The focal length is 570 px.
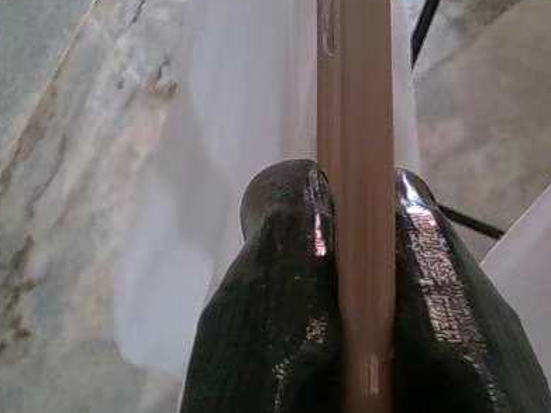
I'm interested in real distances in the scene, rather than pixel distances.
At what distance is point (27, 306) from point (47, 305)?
0.026 meters

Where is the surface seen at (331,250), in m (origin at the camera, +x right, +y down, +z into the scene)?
(0.006, 0.005, 0.067)

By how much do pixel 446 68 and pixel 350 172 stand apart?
3.680 feet

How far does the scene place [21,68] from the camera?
1.030m

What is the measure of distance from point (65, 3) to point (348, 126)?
1.195m

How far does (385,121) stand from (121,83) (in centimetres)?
102.2

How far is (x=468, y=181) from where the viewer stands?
977 mm

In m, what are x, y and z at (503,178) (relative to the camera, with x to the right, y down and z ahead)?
(0.396, -0.049, 0.987)

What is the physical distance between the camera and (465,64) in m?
1.118

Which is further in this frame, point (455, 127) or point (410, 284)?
point (455, 127)

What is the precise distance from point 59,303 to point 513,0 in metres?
1.086

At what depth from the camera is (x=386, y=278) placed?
0.064 m

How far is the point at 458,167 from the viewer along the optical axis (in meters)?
0.991

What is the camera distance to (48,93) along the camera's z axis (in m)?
1.005

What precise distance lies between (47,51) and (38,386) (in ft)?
1.969

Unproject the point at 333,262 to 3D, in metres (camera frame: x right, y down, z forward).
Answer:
(0.007, 0.006, 0.066)

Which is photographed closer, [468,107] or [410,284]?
[410,284]

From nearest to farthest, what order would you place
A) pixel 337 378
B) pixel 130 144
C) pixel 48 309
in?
pixel 337 378 < pixel 48 309 < pixel 130 144

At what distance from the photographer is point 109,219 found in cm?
89.3

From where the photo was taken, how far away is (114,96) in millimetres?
1012

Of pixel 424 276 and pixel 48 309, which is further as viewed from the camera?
pixel 48 309

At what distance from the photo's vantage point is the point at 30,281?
837mm

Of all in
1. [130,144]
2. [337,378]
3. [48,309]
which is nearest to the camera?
[337,378]
